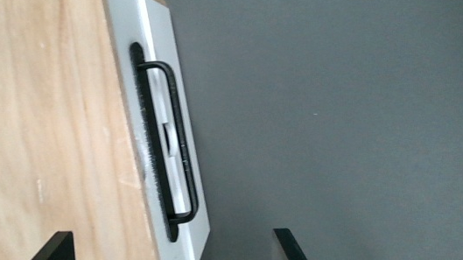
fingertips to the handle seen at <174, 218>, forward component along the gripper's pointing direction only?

18.6 cm

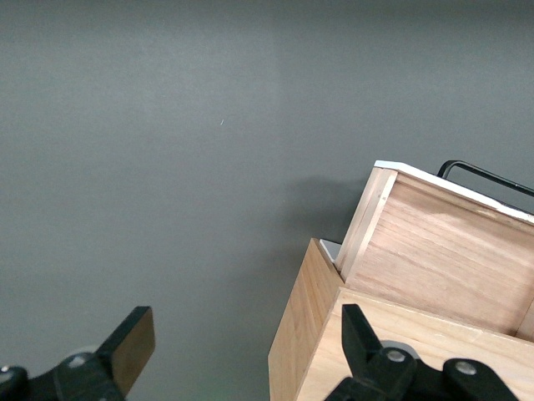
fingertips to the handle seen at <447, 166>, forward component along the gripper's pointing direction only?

25.8 cm

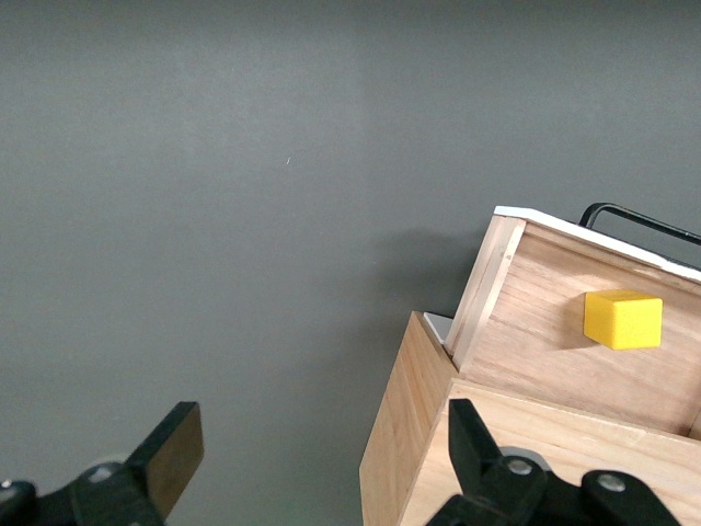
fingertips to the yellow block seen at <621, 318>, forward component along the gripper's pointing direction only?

24.1 cm

